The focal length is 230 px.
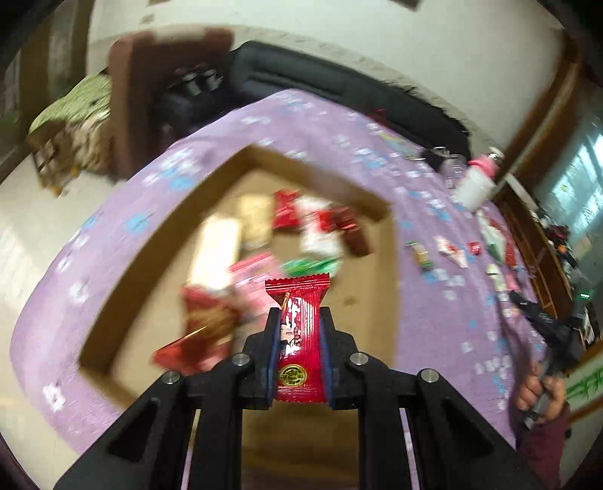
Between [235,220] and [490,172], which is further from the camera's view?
[490,172]

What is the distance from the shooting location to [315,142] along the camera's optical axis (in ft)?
1.313

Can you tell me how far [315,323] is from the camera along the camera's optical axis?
0.356ft

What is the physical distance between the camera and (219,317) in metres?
0.143

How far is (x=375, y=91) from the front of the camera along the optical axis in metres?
1.164

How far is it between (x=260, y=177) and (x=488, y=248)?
50.9 cm

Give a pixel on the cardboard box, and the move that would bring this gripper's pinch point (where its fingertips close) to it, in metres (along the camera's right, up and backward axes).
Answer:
(241,162), offset (-0.072, 0.148, -0.137)

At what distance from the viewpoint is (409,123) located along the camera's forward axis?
1245 millimetres

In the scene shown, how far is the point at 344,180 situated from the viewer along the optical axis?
28.0 cm

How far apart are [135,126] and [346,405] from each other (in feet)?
4.713

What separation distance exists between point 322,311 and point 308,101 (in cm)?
65.9

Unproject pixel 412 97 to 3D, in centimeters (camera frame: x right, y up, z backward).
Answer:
(77.2, 106.8, -118.6)

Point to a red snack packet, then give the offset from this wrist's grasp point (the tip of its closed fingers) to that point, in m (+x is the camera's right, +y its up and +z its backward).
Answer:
(298, 332), offset (0.000, -0.003, 0.025)

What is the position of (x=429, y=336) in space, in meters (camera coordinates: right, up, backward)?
(0.151, -0.097, -0.227)

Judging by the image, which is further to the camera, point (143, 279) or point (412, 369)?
point (412, 369)

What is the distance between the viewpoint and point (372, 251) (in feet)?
0.898

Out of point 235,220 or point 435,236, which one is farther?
point 435,236

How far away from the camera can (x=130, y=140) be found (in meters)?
0.920

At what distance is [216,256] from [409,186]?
399 mm
